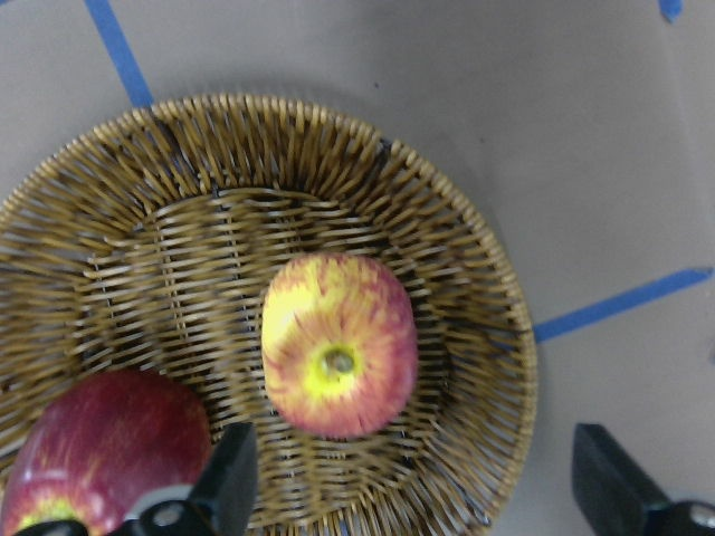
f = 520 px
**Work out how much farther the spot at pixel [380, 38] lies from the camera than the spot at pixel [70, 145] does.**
The additional distance from the camera to the spot at pixel [380, 38], beyond the spot at pixel [70, 145], is 3.2 centimetres.

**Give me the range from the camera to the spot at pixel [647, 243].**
The camera is separated from the spot at pixel [647, 243] by 26.8 centimetres.

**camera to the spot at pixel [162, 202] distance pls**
The camera is separated from the spot at pixel [162, 202] by 24.5 centimetres.

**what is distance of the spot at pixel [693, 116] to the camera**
The range from the camera to the spot at pixel [693, 116] is 25.2 centimetres.

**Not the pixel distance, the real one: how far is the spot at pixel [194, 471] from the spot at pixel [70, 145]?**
The Euclidean distance from the spot at pixel [194, 471] to the spot at pixel [70, 145] measures 15.0 centimetres.

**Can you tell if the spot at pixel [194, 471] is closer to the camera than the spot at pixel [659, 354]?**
Yes.

